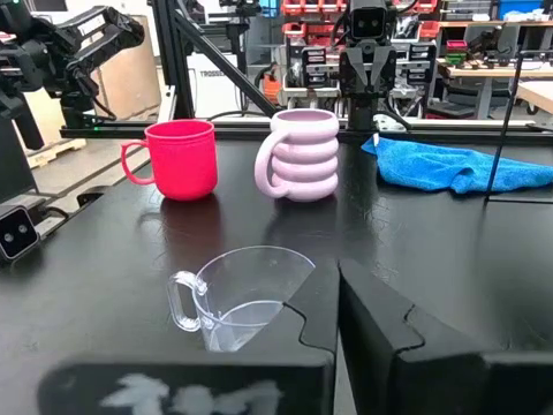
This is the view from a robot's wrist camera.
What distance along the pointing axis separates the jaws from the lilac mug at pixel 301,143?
Roughly 13.8 in
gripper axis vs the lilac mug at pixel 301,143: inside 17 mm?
No
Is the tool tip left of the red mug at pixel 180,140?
No
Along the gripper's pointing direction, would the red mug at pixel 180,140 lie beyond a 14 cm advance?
Yes
